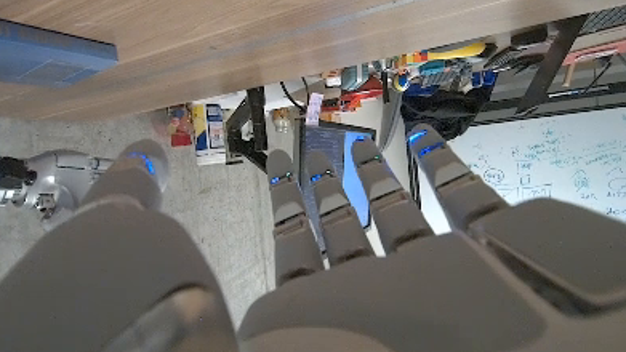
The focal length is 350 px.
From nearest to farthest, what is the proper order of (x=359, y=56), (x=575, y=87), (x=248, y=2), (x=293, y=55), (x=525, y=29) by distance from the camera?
(x=248, y=2)
(x=293, y=55)
(x=359, y=56)
(x=525, y=29)
(x=575, y=87)

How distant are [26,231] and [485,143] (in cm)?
210.9

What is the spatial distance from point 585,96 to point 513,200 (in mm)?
578

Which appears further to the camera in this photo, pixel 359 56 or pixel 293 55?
pixel 359 56

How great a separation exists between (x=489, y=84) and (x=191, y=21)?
1547 mm

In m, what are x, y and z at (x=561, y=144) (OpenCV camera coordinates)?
(1.274, -0.150, 1.965)

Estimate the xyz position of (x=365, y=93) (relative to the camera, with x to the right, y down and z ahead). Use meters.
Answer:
(0.172, -0.256, 1.212)

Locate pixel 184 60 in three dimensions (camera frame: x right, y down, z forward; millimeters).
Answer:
(-215, -178, 570)

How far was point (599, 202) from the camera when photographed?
6.341ft

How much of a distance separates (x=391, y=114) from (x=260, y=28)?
4.340 ft

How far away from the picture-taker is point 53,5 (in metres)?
0.338

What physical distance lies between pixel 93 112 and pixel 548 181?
2.132m

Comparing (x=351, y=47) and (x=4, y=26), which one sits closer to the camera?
(x=4, y=26)

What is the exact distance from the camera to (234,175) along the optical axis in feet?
5.685

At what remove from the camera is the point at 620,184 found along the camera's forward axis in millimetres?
1900

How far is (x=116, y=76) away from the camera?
0.595m

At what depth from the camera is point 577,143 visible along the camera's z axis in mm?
1944

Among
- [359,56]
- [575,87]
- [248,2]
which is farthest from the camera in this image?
[575,87]

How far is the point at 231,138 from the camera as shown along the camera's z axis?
111.9 centimetres

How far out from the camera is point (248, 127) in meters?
1.225

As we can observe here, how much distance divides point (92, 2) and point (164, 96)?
0.475 metres

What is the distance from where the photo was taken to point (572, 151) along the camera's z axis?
1.953m

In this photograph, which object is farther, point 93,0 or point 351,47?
point 351,47
